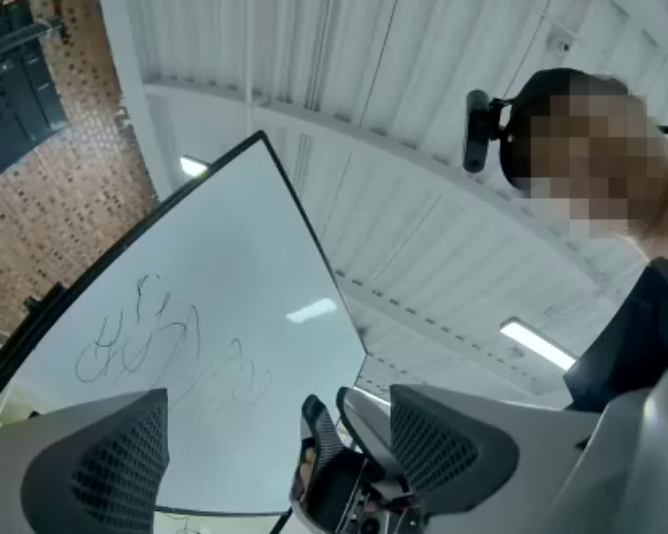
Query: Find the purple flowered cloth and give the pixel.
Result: no purple flowered cloth visible
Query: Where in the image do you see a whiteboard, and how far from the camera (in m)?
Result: (x=205, y=326), 0.5 m
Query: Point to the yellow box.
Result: not visible
